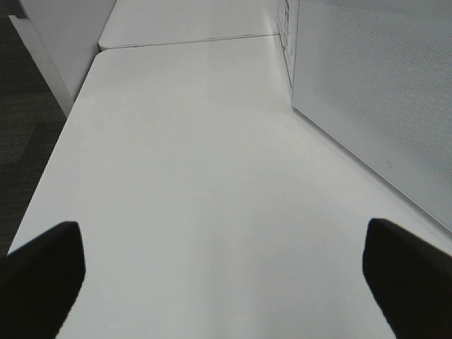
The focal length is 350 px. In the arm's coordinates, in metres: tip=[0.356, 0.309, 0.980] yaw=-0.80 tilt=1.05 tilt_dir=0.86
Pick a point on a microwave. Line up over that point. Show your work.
Microwave: at (369, 63)
Spot straight below the gripper: below the image
Gap right in the image ≈ 0.136 m
Gap up in the image ≈ 0.252 m
Image right, in the arm's axes = (cos(yaw), sin(yaw)) = (cos(-0.80), sin(-0.80)) = (0.697, -0.717)
Image up, in the arm's axes = (-sin(yaw), cos(yaw)) = (0.717, 0.697)
Move = gap right × image right + gap up × image up = 0.136 × (0.697, -0.717) + 0.252 × (0.717, 0.697) = (0.275, 0.078) m
New position = tip + move = (0.356, 0.309) + (0.275, 0.078) = (0.631, 0.387) m
Length of the move = √(0.275² + 0.078²) = 0.286 m
Lined up before moving (within 0.02 m)? 0.286 ≥ 0.02, so no
